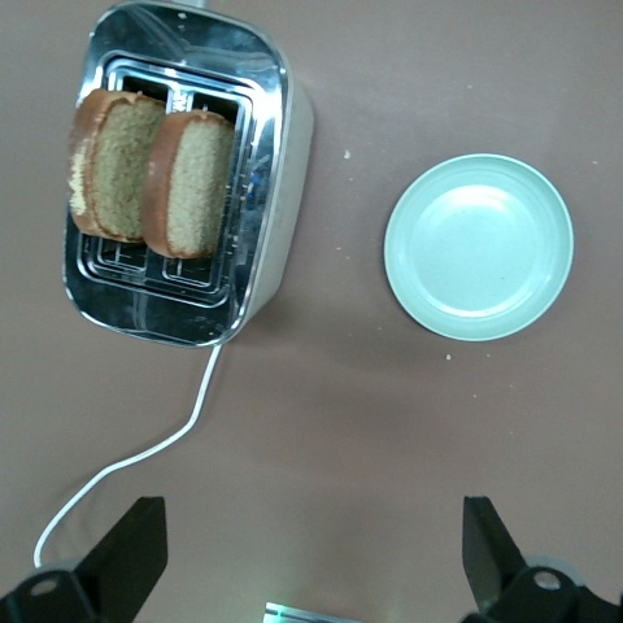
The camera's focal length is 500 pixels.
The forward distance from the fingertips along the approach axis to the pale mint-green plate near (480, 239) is 396 millimetres.
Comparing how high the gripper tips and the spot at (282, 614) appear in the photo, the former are higher.
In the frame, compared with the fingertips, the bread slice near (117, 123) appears higher.
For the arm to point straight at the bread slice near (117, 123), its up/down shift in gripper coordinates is 177 millimetres up.
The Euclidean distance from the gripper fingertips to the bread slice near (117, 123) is 297 millimetres.
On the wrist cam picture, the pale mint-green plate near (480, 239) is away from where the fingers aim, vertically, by 113 millimetres up.
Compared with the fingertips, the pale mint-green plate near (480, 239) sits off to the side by 154 millimetres to the right.
